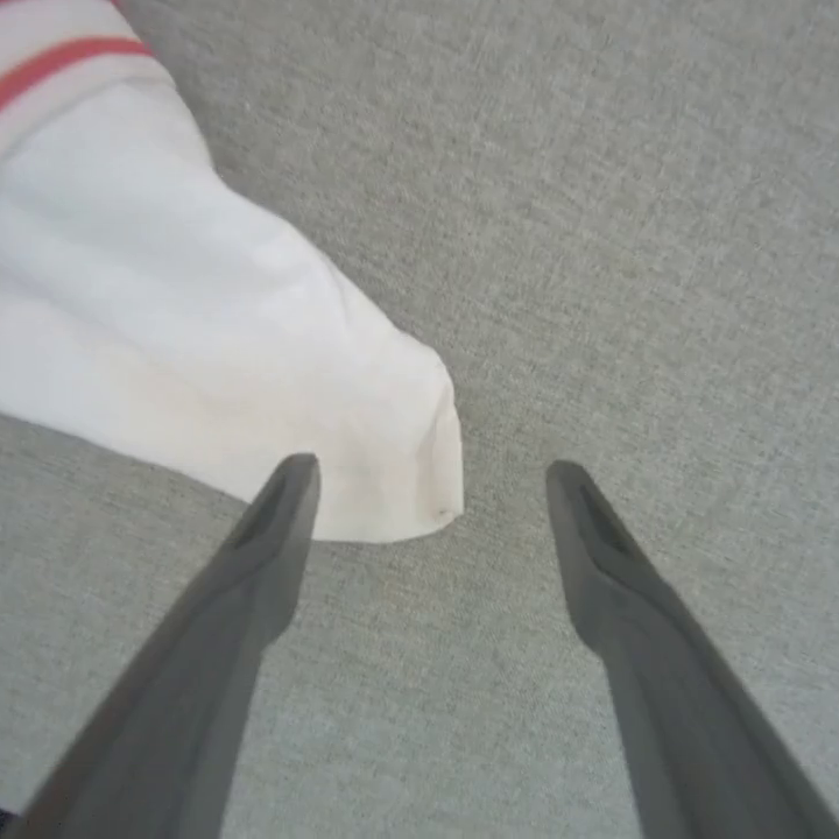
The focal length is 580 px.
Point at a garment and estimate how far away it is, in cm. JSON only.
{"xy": [32, 196], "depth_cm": 11.4}
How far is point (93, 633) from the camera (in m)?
0.155
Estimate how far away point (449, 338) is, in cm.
14.6
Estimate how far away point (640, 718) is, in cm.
6.9
